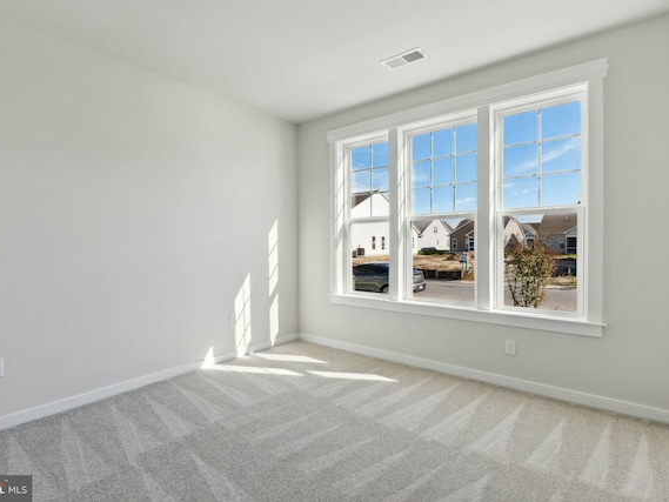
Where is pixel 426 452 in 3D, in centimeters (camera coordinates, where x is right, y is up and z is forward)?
(54, -118, 224)

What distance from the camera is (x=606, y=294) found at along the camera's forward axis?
2.79 metres

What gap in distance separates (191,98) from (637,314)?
4.04 meters

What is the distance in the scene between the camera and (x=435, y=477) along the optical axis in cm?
200

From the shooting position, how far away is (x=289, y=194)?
4649mm

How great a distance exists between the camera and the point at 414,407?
283 centimetres

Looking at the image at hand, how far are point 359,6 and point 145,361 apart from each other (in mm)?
3187

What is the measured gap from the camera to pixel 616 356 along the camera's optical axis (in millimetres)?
2752

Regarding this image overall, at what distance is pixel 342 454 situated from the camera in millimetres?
2207

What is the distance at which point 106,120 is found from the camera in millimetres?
2974

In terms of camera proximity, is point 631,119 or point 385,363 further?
point 385,363

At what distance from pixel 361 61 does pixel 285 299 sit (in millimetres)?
2749

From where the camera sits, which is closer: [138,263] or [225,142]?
[138,263]

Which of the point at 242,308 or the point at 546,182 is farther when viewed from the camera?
the point at 242,308

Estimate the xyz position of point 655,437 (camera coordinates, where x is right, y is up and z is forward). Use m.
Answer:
(1.99, -1.16, 2.39)

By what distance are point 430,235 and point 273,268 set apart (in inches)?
72.1

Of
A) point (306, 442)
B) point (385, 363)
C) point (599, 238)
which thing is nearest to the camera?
point (306, 442)

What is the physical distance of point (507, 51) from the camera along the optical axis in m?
2.99

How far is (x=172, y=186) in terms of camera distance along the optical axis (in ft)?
11.2

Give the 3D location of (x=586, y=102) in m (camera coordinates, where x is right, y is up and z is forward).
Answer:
(1.91, 1.13, 2.92)

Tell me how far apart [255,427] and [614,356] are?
258 cm

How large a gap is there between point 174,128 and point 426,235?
103 inches

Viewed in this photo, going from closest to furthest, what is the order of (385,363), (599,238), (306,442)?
(306,442)
(599,238)
(385,363)
